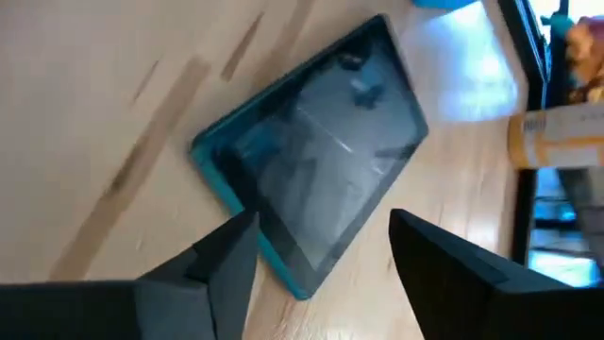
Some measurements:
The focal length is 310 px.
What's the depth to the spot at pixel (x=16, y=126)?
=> 0.100 m
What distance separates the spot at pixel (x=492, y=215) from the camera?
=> 0.397 m
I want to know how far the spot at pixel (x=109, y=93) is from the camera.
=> 0.119 m
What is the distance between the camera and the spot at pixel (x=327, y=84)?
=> 0.190 m
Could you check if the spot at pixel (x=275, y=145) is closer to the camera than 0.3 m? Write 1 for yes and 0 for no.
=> 1
